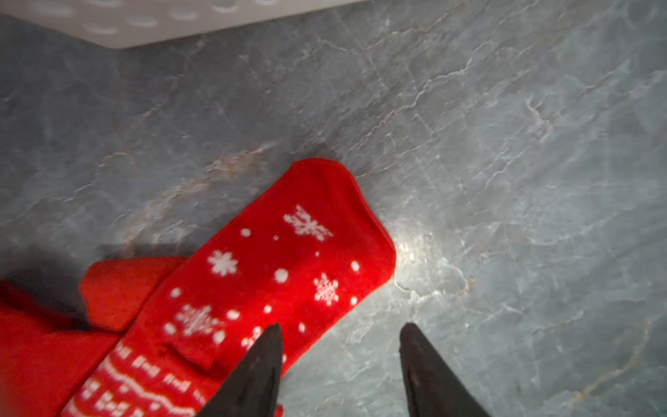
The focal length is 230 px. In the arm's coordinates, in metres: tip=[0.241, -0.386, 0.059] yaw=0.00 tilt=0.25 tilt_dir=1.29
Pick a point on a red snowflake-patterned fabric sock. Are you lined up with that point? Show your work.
Red snowflake-patterned fabric sock: pixel (299, 258)
Where the gripper would land: (333, 298)
Error right in the picture: about -0.016 m
Error up in the picture: about 0.021 m
Picture right, in the arm's axes = (cos(yaw), sin(yaw)) = (cos(0.00), sin(0.00)) = (1.000, 0.000)
Picture up, in the arm's axes = (-sin(yaw), cos(yaw)) = (0.000, 1.000)
Move = error right * picture right + error up * picture up = -0.016 * (1.000, 0.000) + 0.021 * (0.000, 1.000) = (-0.016, 0.021) m
Goal = tip + move = (0.241, -0.386) + (-0.016, 0.021) = (0.225, -0.365) m
Distance to move = sqrt((-0.016)^2 + 0.021^2) = 0.026 m
Lined up (within 0.02 m)? 0.026 >= 0.02, so no
